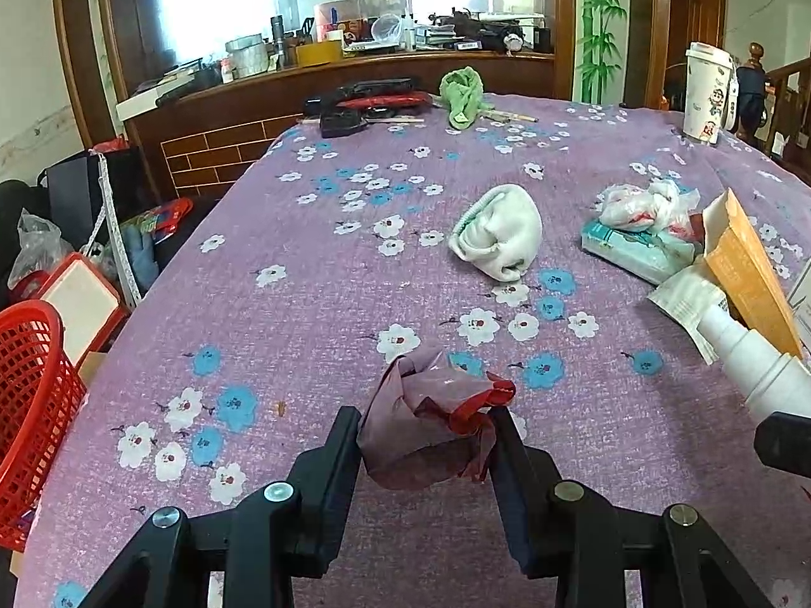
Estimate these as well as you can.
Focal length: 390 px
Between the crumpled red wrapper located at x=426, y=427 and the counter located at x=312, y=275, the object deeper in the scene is the counter.
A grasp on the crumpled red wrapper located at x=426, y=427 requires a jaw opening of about 4 centimeters.
